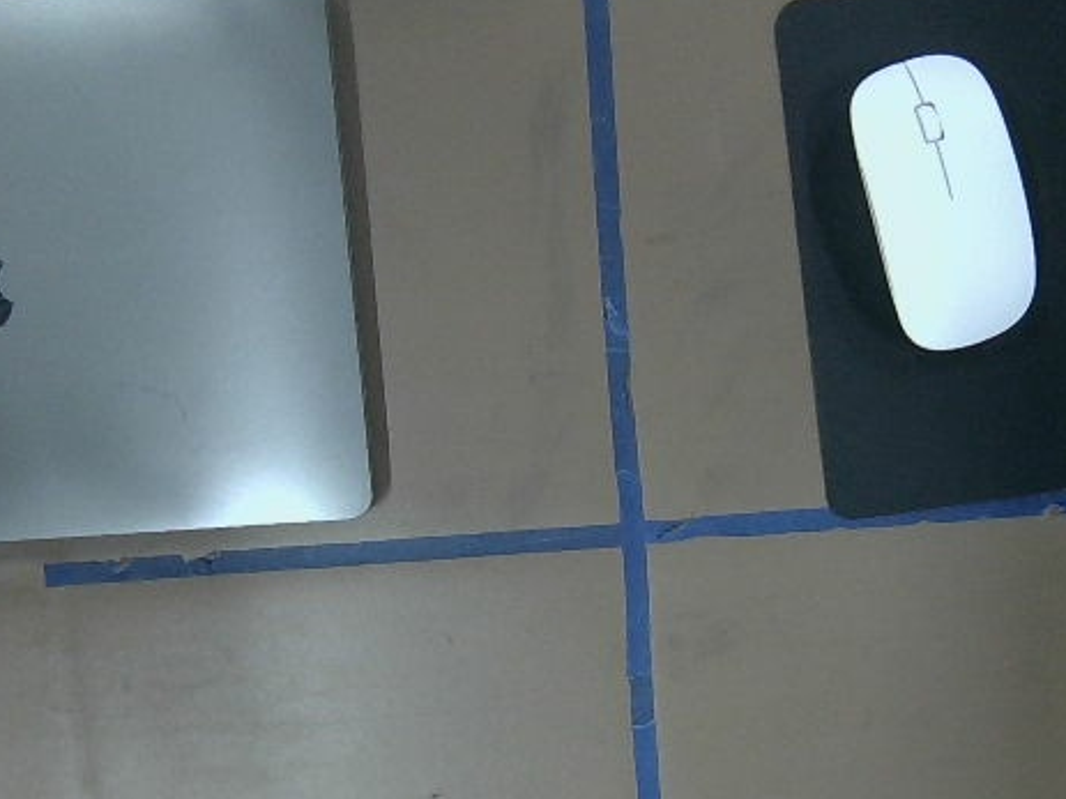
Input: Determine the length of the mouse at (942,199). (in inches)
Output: 4.4
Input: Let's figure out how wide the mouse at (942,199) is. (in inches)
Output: 2.3
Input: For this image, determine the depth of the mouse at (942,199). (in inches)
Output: 16.0
